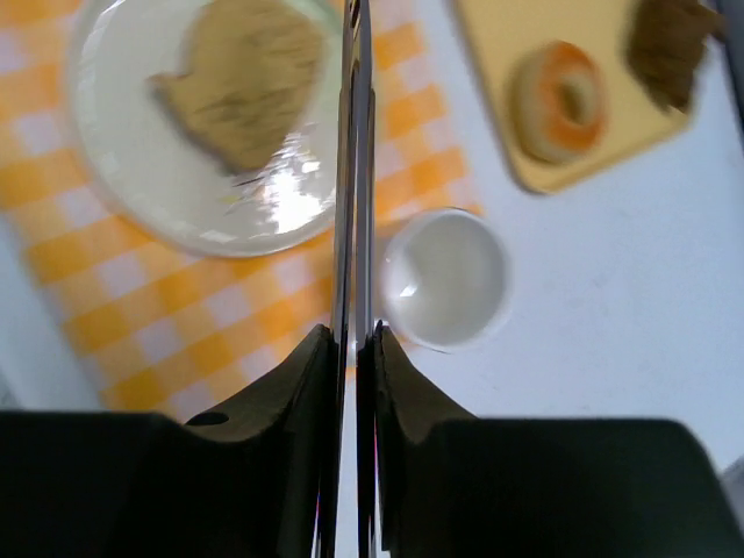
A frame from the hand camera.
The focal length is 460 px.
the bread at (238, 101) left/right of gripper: Left
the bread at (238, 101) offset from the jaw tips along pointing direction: 0.197 metres
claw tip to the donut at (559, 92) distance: 0.318 metres
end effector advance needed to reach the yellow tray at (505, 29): 0.332 metres
